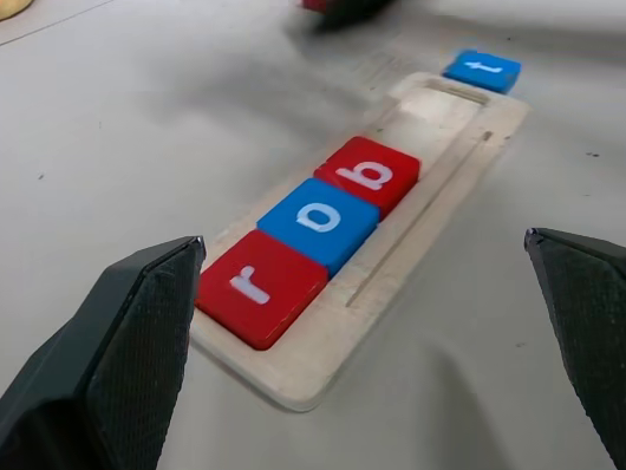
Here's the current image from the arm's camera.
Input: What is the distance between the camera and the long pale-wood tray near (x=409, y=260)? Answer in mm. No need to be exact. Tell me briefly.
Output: 154 mm, roughly.
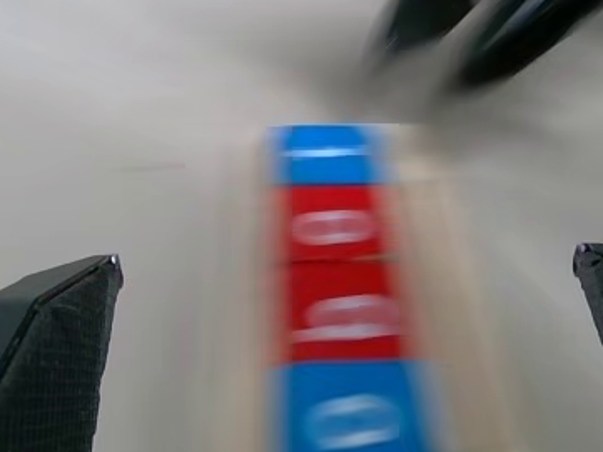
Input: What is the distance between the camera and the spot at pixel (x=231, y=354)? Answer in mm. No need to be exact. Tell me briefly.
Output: 163 mm, roughly.
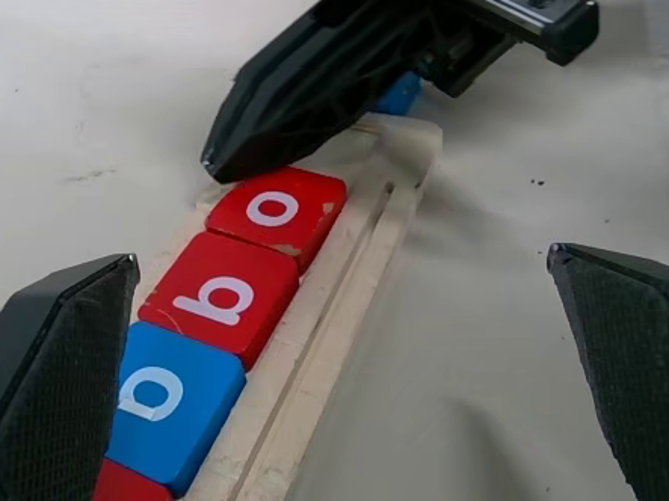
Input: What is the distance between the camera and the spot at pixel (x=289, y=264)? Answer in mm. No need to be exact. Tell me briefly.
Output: 152 mm, roughly.
